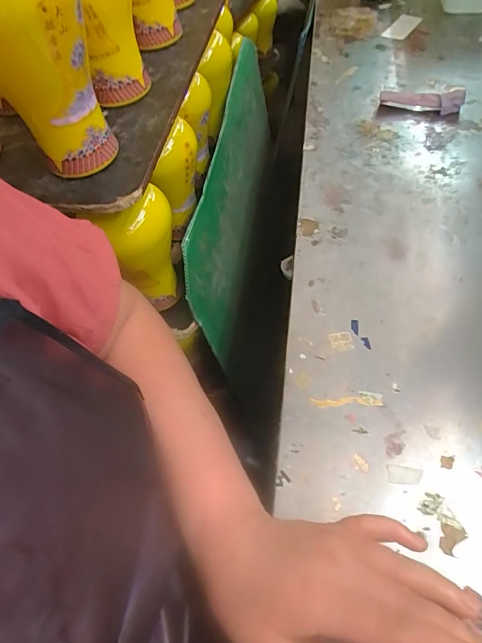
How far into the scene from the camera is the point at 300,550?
0.260m

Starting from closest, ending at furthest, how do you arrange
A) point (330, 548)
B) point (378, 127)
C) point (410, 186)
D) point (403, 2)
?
point (330, 548)
point (410, 186)
point (378, 127)
point (403, 2)

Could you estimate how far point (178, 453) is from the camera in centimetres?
30.6

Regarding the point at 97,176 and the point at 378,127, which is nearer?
the point at 97,176

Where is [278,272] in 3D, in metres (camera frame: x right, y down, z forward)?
(0.072, -0.094, 0.806)

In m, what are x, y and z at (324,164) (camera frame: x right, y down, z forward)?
(0.118, -0.221, 0.590)

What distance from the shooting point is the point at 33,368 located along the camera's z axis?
22.8 centimetres

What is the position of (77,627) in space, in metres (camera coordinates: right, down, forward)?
(-0.075, 0.141, 0.194)

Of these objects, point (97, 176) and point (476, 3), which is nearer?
point (97, 176)

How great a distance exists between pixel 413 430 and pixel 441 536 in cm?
8.6

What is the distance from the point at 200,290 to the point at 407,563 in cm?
38.5

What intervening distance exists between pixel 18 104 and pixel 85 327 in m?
0.194

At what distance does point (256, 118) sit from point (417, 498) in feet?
2.308

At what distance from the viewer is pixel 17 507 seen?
183 millimetres

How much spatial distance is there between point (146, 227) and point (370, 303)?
26.2cm

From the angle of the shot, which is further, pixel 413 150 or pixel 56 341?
pixel 413 150

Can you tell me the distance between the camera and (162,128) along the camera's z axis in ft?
1.371

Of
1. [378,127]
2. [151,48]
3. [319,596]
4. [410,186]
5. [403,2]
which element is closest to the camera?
[319,596]

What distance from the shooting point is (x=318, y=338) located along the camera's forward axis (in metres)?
0.441

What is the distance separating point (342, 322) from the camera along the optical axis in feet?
1.480

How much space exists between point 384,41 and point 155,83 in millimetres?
463

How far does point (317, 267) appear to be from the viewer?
1.609 feet

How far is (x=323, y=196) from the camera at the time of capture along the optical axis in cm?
55.4
